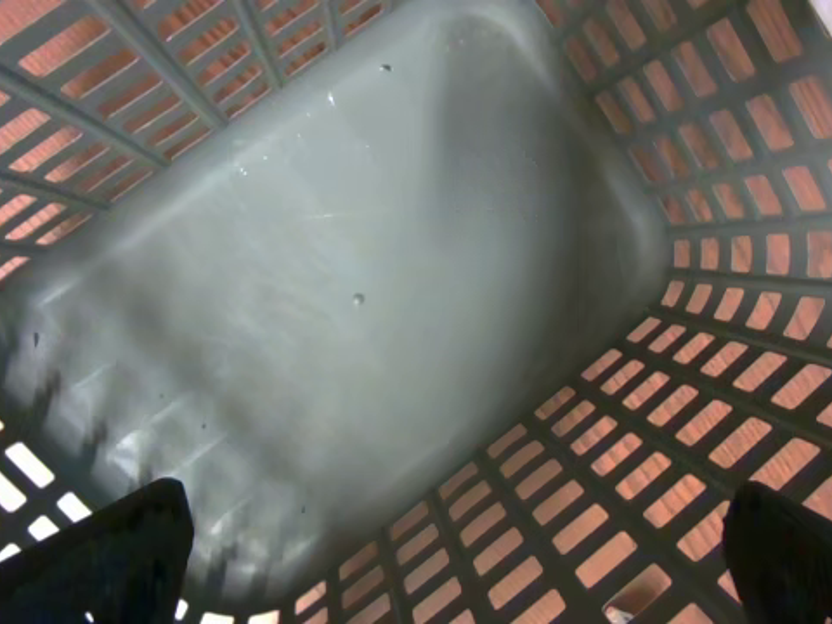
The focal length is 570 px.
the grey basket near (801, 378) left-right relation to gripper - Right
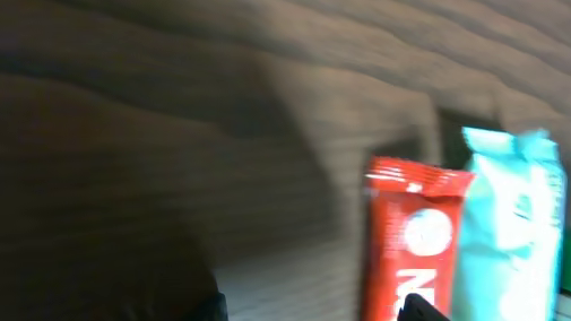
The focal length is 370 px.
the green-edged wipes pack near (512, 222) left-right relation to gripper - Right
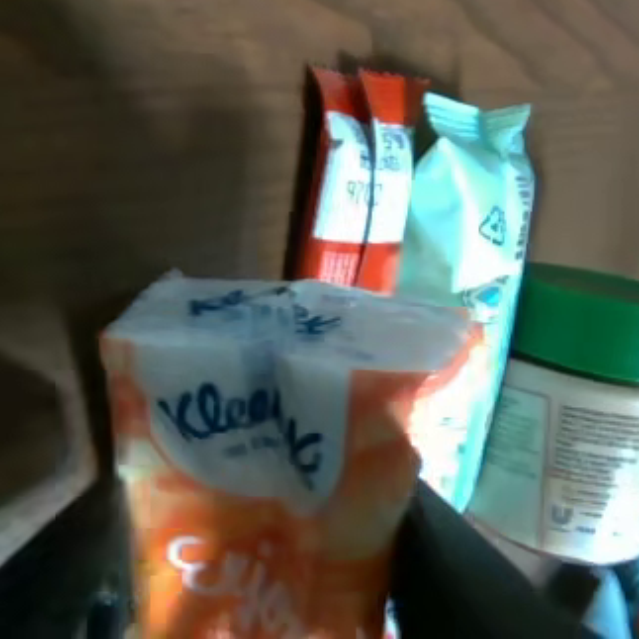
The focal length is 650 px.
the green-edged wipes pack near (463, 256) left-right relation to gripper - Right
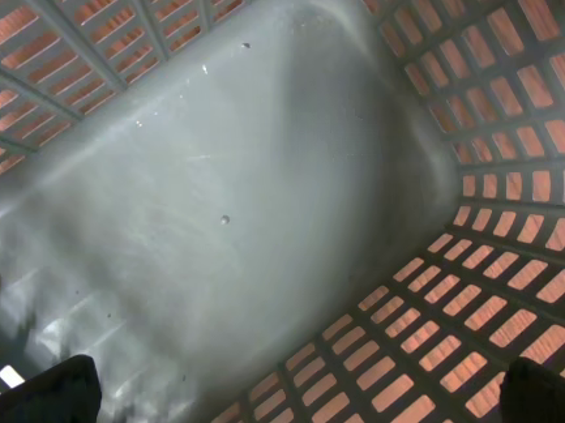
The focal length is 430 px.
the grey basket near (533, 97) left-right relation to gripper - Right
